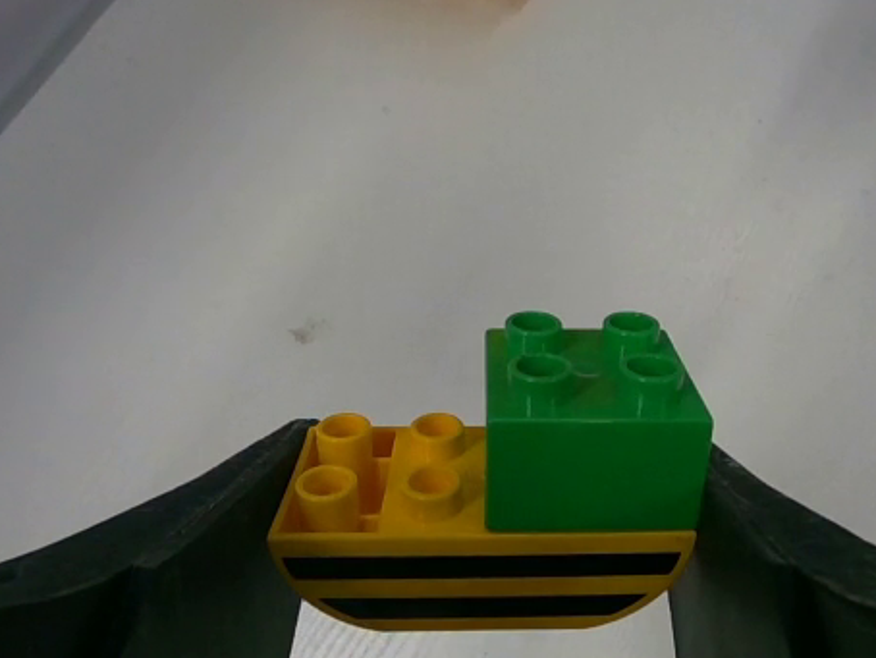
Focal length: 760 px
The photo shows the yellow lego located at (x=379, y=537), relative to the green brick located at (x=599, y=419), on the left.
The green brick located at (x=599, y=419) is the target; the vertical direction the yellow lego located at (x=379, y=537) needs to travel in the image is up.
